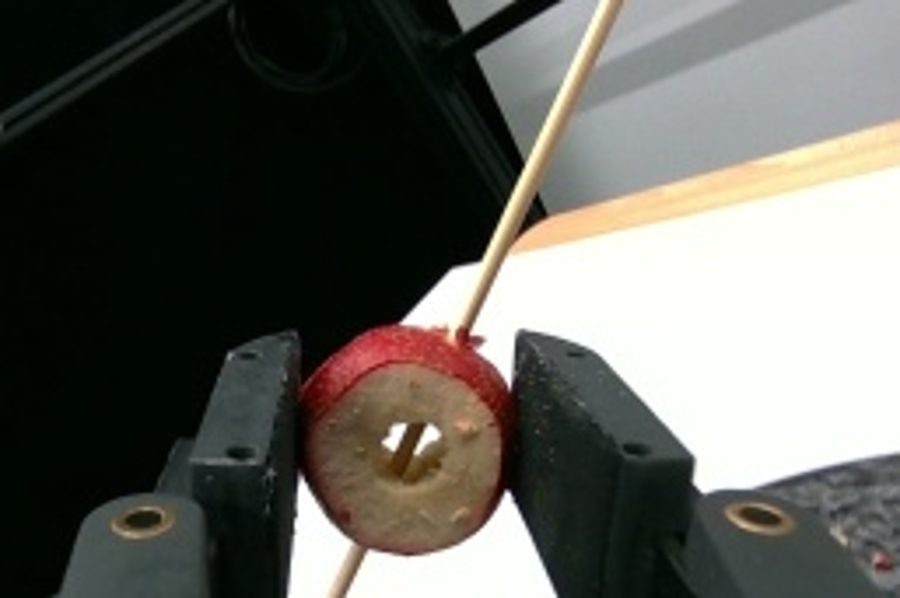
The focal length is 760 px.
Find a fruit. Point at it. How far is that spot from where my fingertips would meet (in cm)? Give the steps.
Where the fingertips would meet: pixel (405, 393), depth ≈ 11.2 cm
Fruit: pixel (404, 382), depth ≈ 8.6 cm
Ahead = object depth - fingertip depth = 8.6 - 11.2 = -2.6 cm
Right of the fingertips ≈ -0.2 cm
Down from the fingertips ≈ -0.3 cm
Straight-line distance = √(ahead² + right² + down²) = √((-2.6)² + (-0.2)² + (-0.3)²) = 2.6 cm
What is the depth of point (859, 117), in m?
1.37
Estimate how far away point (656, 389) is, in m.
0.31
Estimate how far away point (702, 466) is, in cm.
25.6
